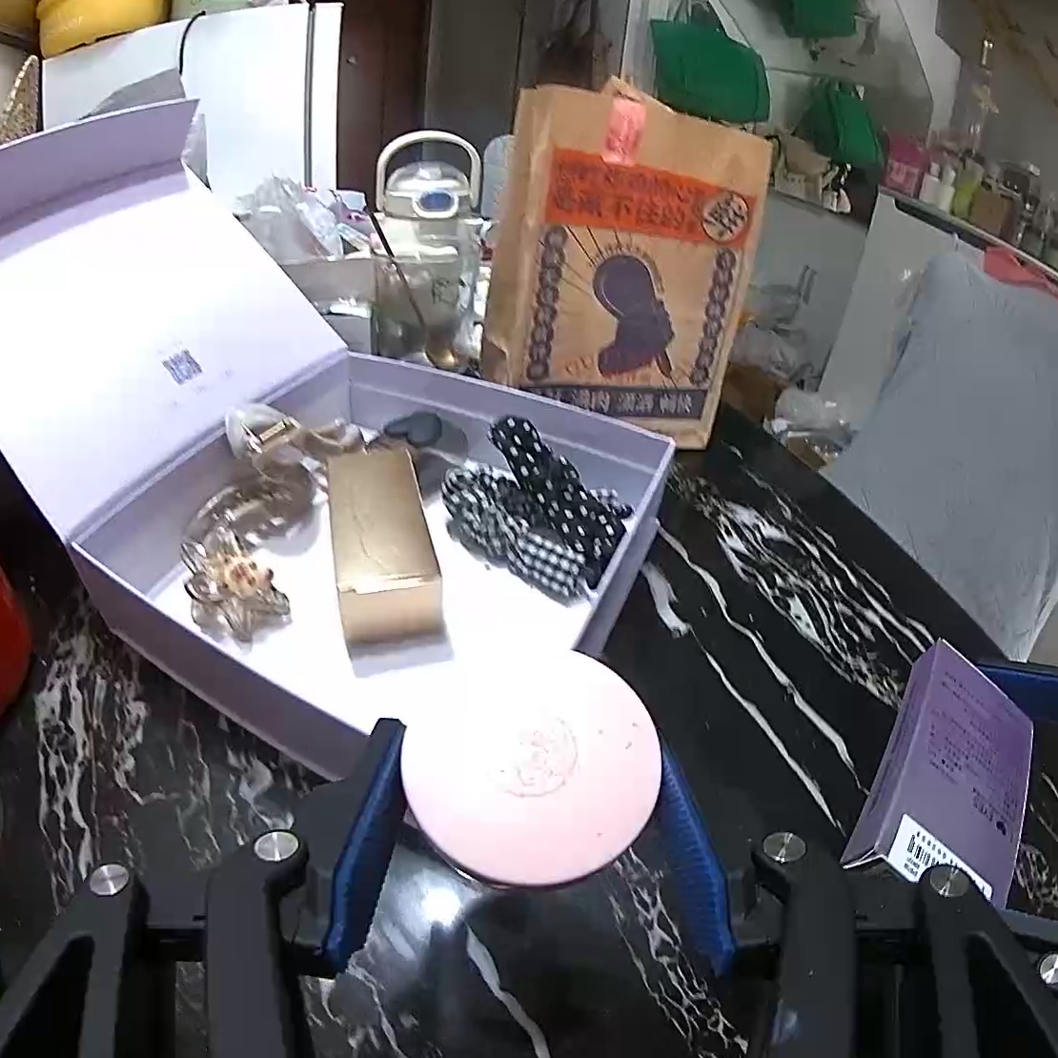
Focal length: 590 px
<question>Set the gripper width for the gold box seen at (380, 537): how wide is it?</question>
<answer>Approximately 4 centimetres</answer>
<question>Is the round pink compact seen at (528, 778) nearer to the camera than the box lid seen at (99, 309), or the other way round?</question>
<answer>The round pink compact</answer>
